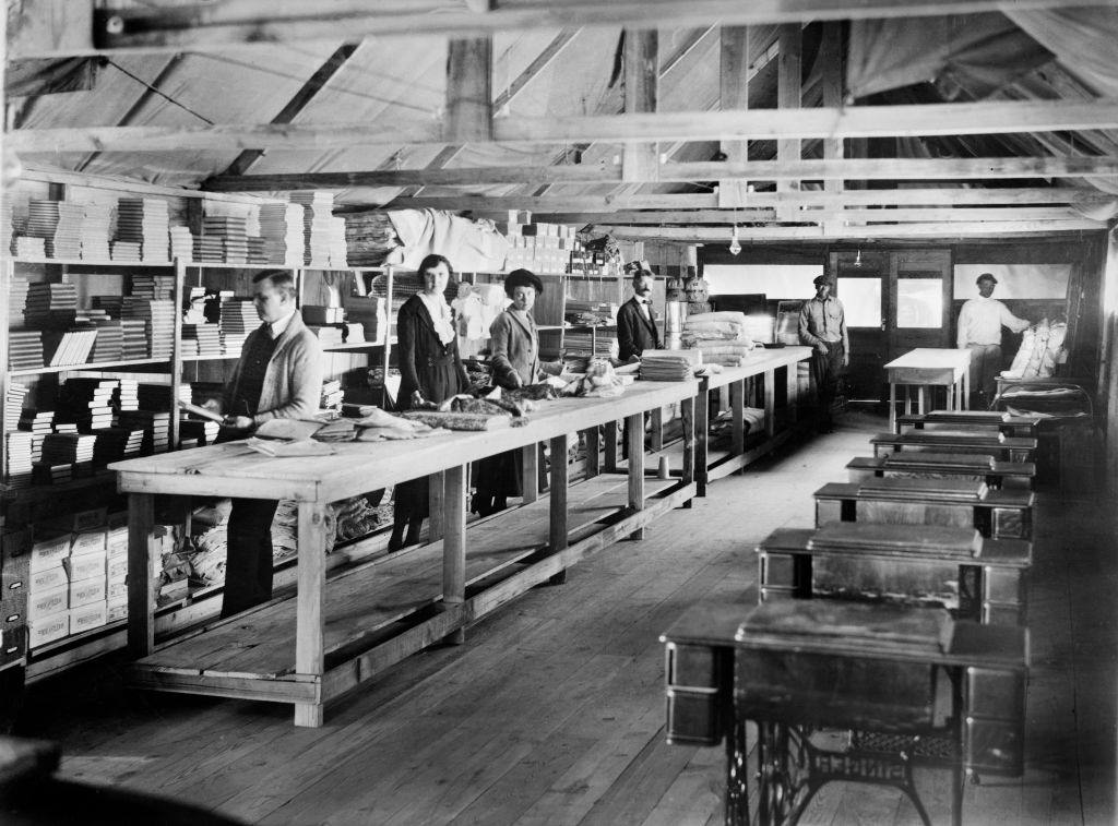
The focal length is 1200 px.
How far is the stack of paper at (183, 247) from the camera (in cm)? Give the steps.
Edge pixels: (185, 226), (185, 264)
True size ≈ 20.9 cm
Size in the image = 264 − 226 = 38 px
Depth = focal length × true size / size in the image = 1200 × 20.9 / 38 = 660.0 cm
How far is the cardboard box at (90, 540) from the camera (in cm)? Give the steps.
Edge pixels: (70, 547), (106, 540)
True size ≈ 17.5 cm
Size in the image = √((106 − 70)² + (547 − 540)²) = 37 px
Depth = focal length × true size / size in the image = 1200 × 17.5 / 37 = 567.6 cm
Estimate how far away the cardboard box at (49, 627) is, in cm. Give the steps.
Edge pixels: (29, 635), (69, 624)
True size ≈ 18.7 cm
Size in the image = √((69 − 29)² + (635 − 624)²) = 41 px
Depth = focal length × true size / size in the image = 1200 × 18.7 / 41 = 547.3 cm
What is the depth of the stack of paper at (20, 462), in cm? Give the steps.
Edge pixels: (19, 430), (18, 487)
True size ≈ 26.7 cm
Size in the image = √((19 − 18)² + (487 − 430)²) = 57 px
Depth = focal length × true size / size in the image = 1200 × 26.7 / 57 = 562.1 cm
